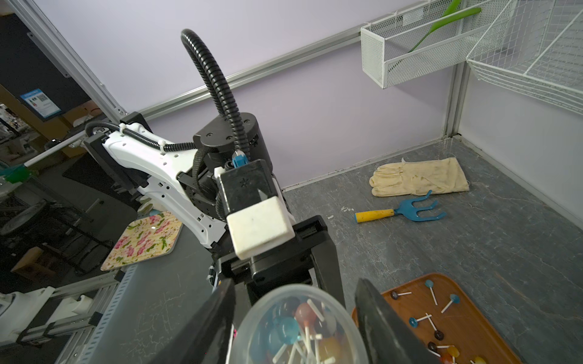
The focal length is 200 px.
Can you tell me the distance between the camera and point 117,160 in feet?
1.159

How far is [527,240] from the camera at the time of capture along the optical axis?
1.397ft

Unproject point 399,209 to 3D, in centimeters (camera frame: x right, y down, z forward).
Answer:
(29.1, 8.3, 55.9)

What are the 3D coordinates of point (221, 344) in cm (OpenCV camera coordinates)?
(-2.9, 6.3, 8.2)

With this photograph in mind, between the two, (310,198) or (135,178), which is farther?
(310,198)

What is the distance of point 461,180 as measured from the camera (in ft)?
1.821

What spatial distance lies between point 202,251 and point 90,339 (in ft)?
1.156

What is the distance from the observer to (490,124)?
1.925ft

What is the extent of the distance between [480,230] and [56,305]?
131.5 cm

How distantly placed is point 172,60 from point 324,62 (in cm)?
41.8

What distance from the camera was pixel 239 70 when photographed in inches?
22.63

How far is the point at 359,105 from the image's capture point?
25.75 inches

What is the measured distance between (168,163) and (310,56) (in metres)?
0.439

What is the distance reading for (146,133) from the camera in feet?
1.130

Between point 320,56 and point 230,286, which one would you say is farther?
point 320,56

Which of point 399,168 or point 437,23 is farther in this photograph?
point 399,168

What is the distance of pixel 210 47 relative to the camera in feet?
1.772
